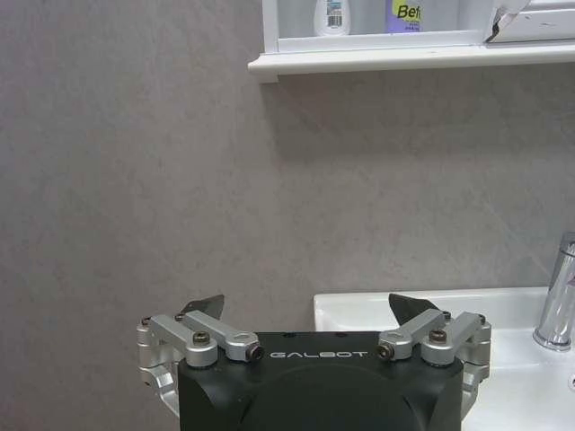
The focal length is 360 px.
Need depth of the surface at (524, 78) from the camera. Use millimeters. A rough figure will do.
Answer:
536
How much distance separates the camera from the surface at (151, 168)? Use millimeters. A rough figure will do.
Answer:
589
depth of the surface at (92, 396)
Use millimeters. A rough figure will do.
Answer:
714
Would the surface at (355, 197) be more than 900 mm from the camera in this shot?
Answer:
No
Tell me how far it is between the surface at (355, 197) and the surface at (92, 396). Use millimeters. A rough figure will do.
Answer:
662
